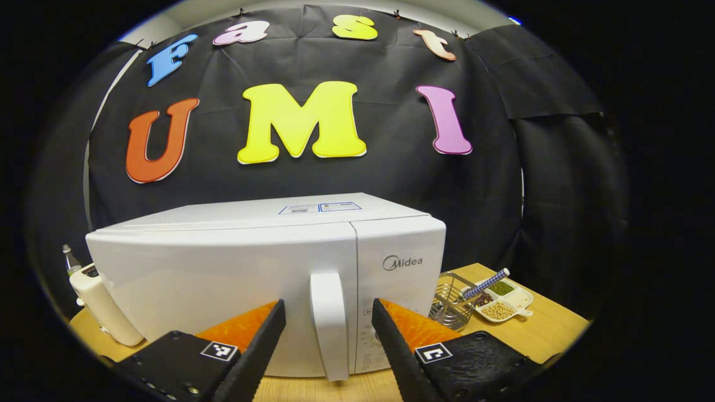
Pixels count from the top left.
The distance from the camera to the surface at (223,113) is 42 centimetres.
Comparing the door handle at (328,325) with the surface at (469,201), the nearer to the camera is the door handle at (328,325).
The distance from the camera to the surface at (238,125) is 44 centimetres.
The surface at (402,239) appears at a camera distance of 12 centimetres.
The surface at (276,185) and the surface at (176,270) differ in depth, and the closer of them is the surface at (176,270).
Looking through the camera, the surface at (331,187) is about 50 centimetres away.
From the door handle at (328,325) to the surface at (176,270) it is 12 centimetres.
